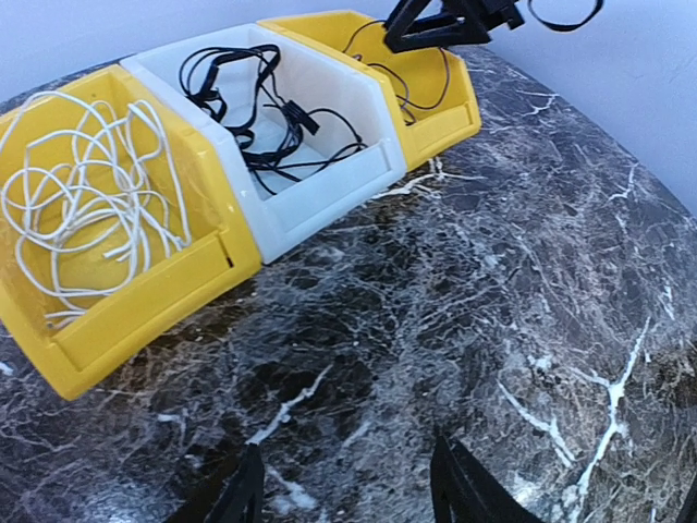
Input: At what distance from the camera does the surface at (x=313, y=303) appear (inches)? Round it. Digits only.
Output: 8
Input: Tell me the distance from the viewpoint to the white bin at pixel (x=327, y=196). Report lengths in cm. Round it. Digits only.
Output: 21
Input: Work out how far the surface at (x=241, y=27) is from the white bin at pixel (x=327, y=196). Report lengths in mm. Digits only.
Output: 178
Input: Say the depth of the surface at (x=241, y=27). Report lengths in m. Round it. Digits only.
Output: 0.26
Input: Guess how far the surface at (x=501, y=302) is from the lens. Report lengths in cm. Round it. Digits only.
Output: 23
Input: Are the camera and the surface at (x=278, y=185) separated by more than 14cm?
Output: yes
